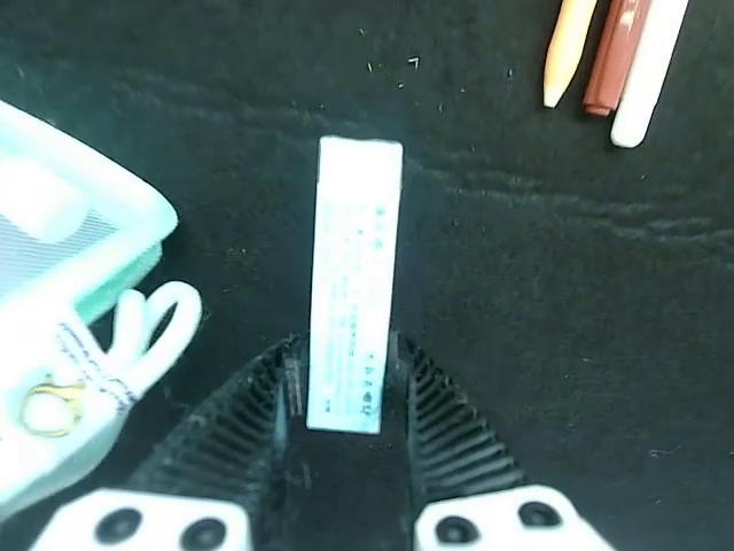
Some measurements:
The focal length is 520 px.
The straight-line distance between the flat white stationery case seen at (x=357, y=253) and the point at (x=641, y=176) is 15.3 cm.
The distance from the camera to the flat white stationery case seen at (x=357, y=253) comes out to 13.0 cm.
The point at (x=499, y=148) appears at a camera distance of 21.9 cm.
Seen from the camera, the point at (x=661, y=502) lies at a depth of 26.2 cm.
